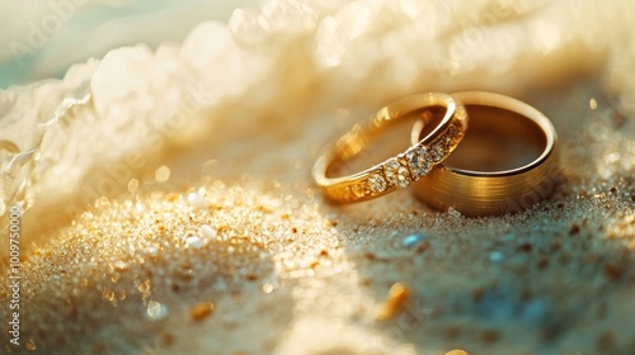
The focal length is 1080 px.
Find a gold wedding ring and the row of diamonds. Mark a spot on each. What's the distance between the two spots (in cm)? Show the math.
Gold wedding ring: pixel (399, 162), depth ≈ 13.2 cm
Row of diamonds: pixel (409, 165), depth ≈ 13.2 cm
Offset in the image plane ≈ 0.1 cm
Depth offset = 13.2 - 13.2 = 0.0 cm
Straight-line distance = √(offset in the image plane² + depth offset²) = √(0.1² + 0.0²) = 0.1 cm
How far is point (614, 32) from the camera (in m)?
0.147
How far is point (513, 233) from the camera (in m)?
0.125
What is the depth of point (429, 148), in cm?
13.3
